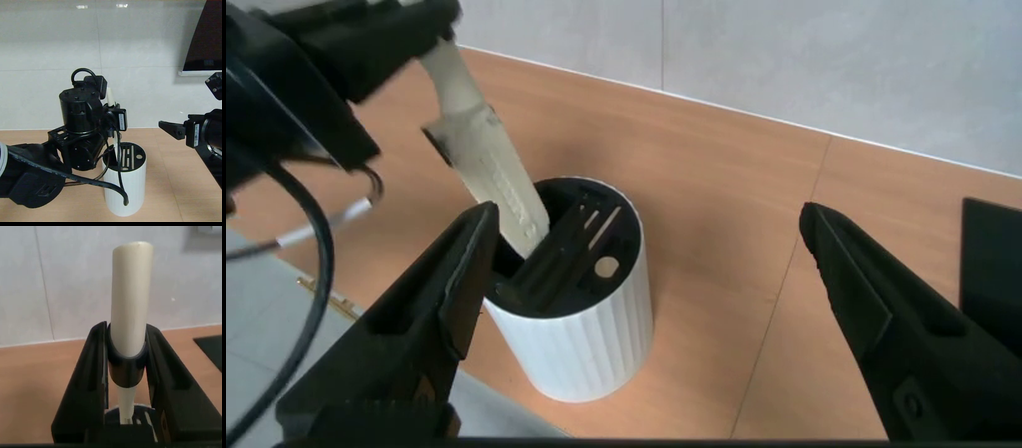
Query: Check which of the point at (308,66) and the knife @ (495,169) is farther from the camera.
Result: knife @ (495,169)
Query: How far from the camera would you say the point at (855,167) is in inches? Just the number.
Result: 23.6
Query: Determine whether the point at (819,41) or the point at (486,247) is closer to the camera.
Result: point at (486,247)
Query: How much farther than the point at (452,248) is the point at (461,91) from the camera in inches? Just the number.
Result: 6.4
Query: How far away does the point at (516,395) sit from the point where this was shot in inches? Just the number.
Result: 17.3
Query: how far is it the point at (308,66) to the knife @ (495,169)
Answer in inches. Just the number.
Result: 5.4
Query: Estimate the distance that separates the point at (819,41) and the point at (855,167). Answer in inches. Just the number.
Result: 7.4
